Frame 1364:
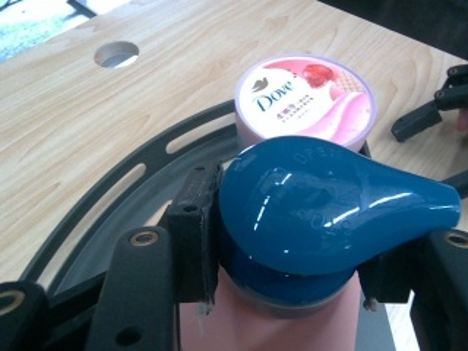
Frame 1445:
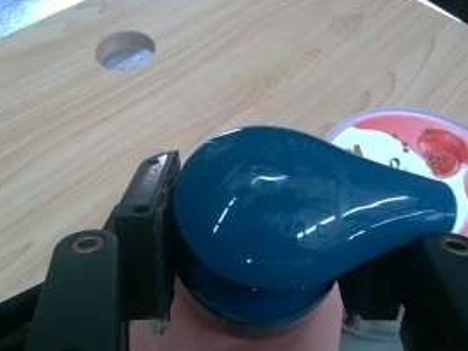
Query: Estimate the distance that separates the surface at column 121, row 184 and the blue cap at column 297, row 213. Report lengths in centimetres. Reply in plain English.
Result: I get 18.3 centimeters.
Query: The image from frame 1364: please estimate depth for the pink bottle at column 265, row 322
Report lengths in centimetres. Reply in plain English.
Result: It's 9.1 centimeters away.
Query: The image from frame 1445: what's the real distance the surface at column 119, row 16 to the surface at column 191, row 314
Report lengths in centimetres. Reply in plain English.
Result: Approximately 31.0 centimeters.
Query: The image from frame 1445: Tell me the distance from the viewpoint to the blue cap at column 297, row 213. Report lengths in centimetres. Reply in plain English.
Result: Looks like 7.5 centimeters.
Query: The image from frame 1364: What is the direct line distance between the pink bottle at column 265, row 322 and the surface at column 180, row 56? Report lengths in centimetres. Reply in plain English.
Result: About 32.9 centimeters.
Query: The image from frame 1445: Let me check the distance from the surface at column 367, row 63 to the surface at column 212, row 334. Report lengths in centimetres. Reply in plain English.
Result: 27.8 centimeters
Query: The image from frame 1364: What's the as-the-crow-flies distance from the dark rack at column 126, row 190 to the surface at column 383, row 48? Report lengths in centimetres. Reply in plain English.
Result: Just about 32.4 centimeters.
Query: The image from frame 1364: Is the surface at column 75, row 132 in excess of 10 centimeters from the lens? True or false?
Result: true
